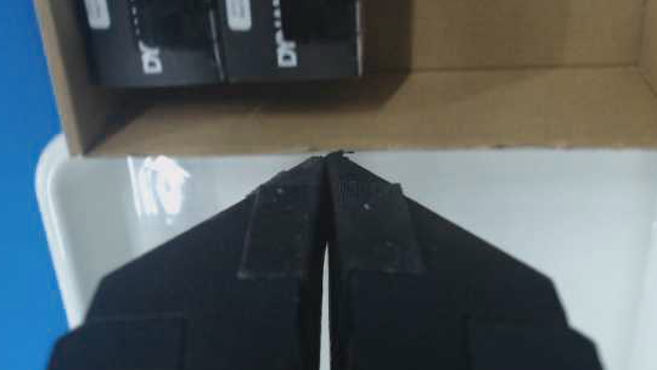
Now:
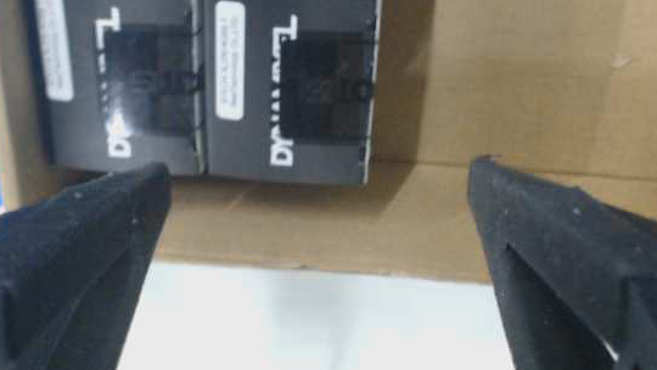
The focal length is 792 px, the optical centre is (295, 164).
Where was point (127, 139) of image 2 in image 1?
[157, 56]
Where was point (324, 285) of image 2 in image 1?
hidden
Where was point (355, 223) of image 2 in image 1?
[358, 117]
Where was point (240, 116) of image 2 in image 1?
[248, 26]
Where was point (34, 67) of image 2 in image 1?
[76, 1]
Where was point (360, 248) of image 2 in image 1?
[362, 134]
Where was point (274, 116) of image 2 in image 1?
[276, 22]
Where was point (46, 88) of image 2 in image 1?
[88, 18]
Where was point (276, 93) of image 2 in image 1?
[276, 1]
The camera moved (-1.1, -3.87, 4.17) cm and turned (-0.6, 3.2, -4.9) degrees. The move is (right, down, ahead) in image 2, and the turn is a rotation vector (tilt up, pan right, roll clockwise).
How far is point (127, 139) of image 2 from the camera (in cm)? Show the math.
In image 1: (157, 56)
Lens distortion: small
Without the rotation = (157, 56) rotated by (0.6, -3.2, 4.9) degrees = (121, 33)
Disparity in y = 33 − 139 = -106 px
Pixels from centre = 33 − 164 = -131 px
Depth = (focal length × move down − pixels from centre × move ahead) / disparity = (792 × (-3.87) − (-131) × 4.17) / (-106) = (-3065.04 − (-546.27)) / (-106) = -2518.77 / (-106) = 23.8 cm
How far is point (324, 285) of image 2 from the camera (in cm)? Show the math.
In image 1: hidden, so can't triangulate
Depth by eye ≈ 32.0 cm
